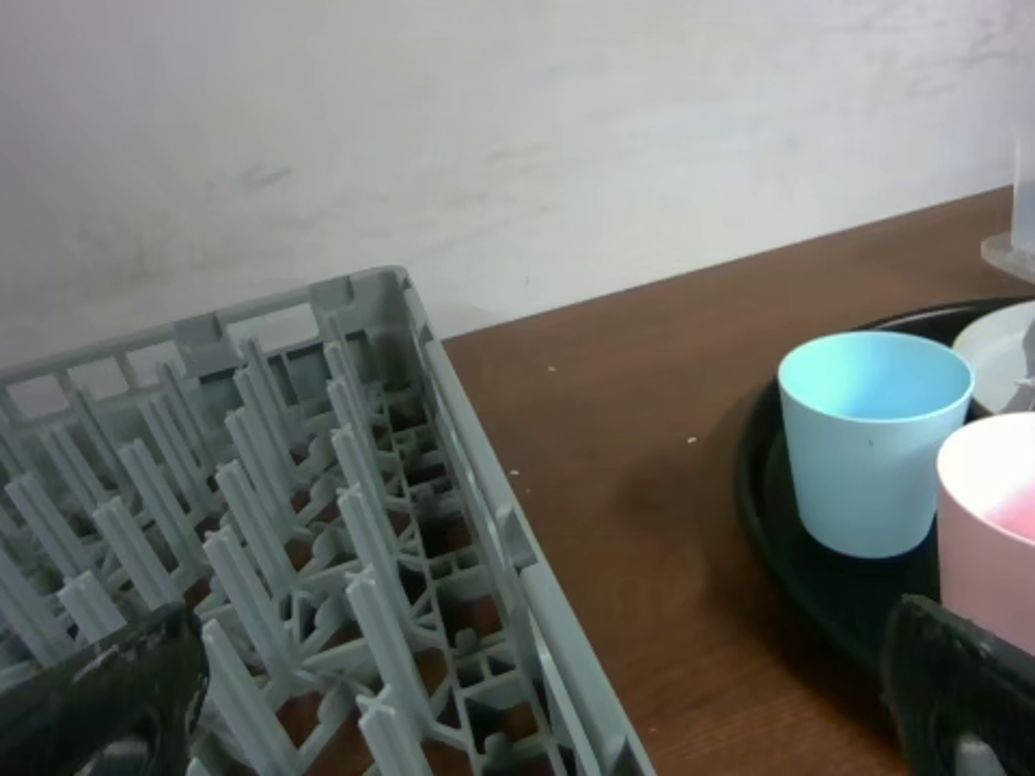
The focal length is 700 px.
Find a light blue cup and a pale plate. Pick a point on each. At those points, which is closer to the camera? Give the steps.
Light blue cup: pixel (876, 386), depth ≈ 32.6 cm
Pale plate: pixel (1001, 343), depth ≈ 43.1 cm
Compare the depths: 32.6 < 43.1
Closer: light blue cup
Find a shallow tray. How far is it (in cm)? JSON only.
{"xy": [846, 591], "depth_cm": 30.6}
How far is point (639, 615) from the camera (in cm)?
32.1
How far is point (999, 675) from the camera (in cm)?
7.2
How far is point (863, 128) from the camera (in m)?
0.65
